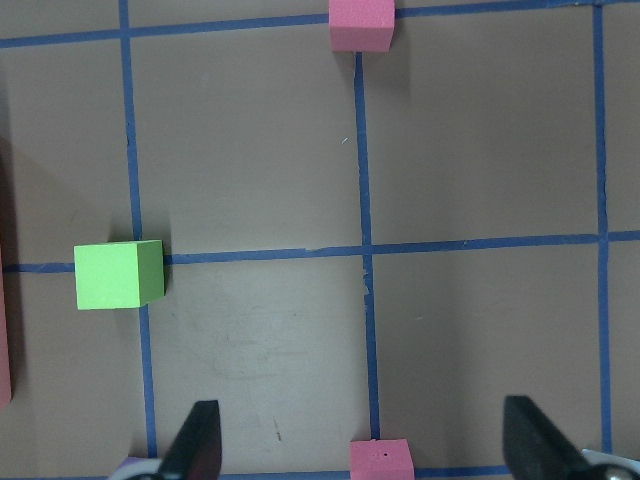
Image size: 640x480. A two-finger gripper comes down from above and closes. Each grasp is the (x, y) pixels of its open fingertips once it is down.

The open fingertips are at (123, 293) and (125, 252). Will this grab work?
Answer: No

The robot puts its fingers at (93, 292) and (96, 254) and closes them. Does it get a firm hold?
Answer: No

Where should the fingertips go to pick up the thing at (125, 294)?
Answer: [[124, 235], [124, 309]]

